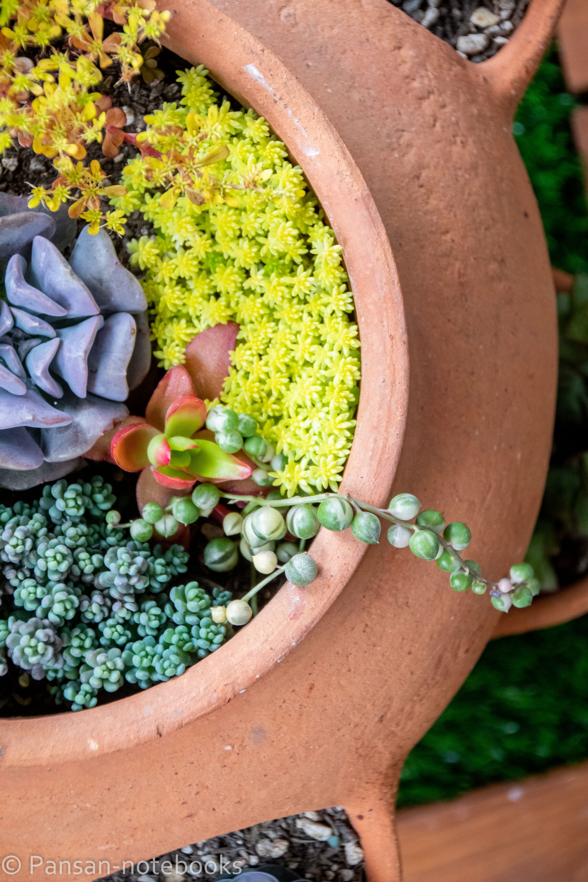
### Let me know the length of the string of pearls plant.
approximately 91 mm

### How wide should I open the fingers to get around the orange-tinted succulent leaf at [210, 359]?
approximately 11 mm

